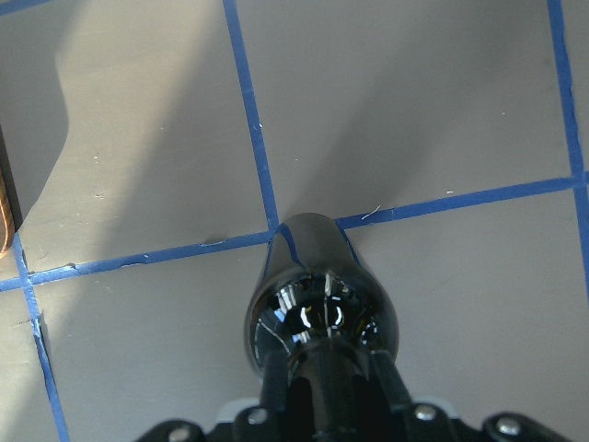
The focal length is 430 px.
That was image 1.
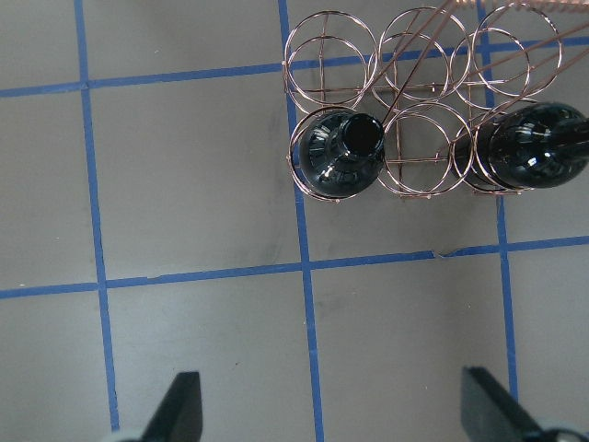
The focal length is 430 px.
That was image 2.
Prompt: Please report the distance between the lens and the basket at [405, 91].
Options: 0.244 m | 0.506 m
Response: 0.506 m

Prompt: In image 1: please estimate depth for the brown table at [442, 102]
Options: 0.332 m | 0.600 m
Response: 0.332 m

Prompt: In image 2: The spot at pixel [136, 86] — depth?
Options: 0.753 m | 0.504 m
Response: 0.504 m

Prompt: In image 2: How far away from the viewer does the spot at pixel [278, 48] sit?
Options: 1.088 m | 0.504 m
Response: 0.504 m

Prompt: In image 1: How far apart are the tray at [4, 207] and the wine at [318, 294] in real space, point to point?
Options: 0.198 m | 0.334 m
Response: 0.334 m

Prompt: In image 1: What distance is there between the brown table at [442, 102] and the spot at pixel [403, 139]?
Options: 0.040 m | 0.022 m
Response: 0.040 m

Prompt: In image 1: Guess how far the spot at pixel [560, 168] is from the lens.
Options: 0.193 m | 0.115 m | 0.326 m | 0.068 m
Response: 0.326 m

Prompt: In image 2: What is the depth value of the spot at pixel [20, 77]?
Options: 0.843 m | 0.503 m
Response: 0.503 m

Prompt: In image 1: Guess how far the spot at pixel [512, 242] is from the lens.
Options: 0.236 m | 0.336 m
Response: 0.336 m

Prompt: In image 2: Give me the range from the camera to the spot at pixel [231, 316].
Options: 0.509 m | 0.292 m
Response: 0.509 m

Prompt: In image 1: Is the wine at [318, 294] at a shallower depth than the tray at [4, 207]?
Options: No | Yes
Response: Yes

